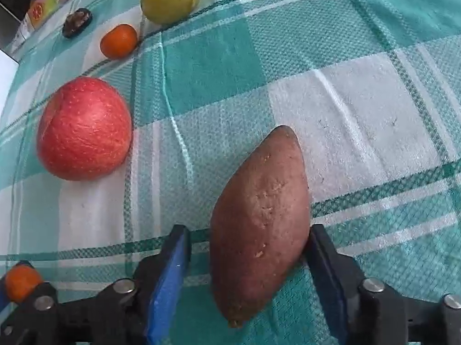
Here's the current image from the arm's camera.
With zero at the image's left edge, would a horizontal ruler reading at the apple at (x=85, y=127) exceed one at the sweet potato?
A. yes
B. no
B.
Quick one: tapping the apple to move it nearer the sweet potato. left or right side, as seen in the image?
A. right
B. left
B.
